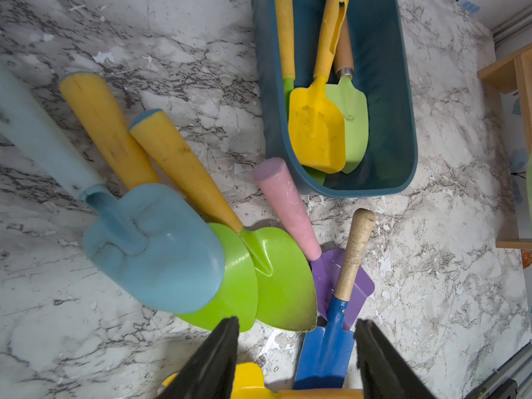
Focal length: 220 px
**Which lies at a smaller distance from the gripper's fingertips, the yellow plastic shovel at (316, 119) or the purple shovel at (271, 175)?**
The purple shovel.

**which direction does the storage box at (384, 172) have to move sideways to be centered in the pic?**
Left.

**If the robot picked up the blue shovel at (327, 348) and carried it over to the purple shovel at (271, 175), would it move up or down in the image?**
Up.

**Against the purple shovel at (271, 175), is the blue shovel at (327, 348) farther from or nearer to the camera? Reply farther or closer.**
Farther.

